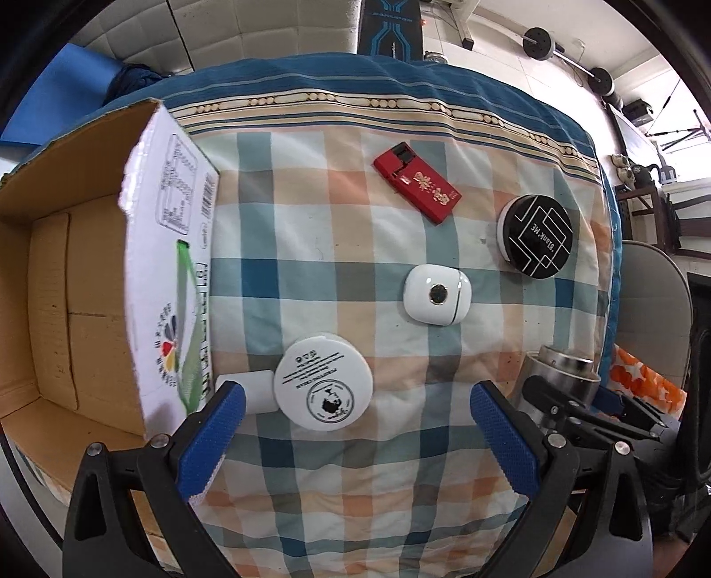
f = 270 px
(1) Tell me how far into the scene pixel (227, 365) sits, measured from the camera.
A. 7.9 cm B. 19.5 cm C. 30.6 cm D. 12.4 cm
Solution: B. 19.5 cm
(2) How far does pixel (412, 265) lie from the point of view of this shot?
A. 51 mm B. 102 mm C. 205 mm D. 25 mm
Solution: C. 205 mm
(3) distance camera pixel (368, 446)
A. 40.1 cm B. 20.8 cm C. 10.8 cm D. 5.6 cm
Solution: B. 20.8 cm
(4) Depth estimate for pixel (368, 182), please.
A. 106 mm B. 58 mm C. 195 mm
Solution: C. 195 mm
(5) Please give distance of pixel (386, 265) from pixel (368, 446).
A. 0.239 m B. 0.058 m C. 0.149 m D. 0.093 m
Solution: C. 0.149 m
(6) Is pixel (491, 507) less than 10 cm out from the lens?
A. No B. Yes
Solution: A. No
